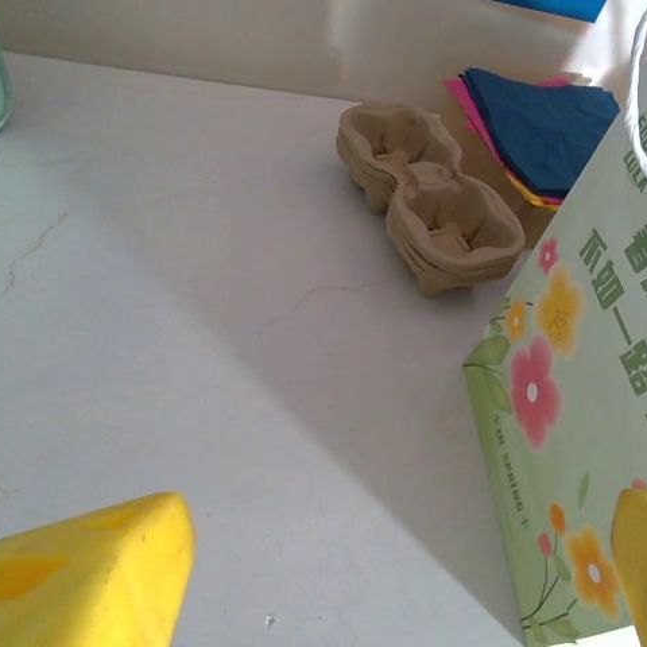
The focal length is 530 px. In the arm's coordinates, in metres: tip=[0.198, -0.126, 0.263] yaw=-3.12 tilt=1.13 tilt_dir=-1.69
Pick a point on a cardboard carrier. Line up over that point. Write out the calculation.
Cardboard carrier: pixel (426, 202)
Spot straight below the gripper: below the picture
Error right in the picture ≈ 0.081 m
Error up in the picture ≈ 0.339 m
Picture right, in the arm's axes = (cos(yaw), sin(yaw)) = (cos(-3.12), sin(-3.12)) = (-1.000, -0.022)
Picture up, in the arm's axes = (-sin(yaw), cos(yaw)) = (0.022, -1.000)
Move = error right × picture right + error up × picture up = 0.081 × (-1.000, -0.022) + 0.339 × (0.022, -1.000) = (-0.074, -0.341) m
New position = tip + move = (0.198, -0.126) + (-0.074, -0.341) = (0.124, -0.467) m
Length of the move = √((-0.074)² + (-0.341)²) = 0.349 m
Already lined up (within 0.02 m)? 0.349 ≥ 0.02, so no
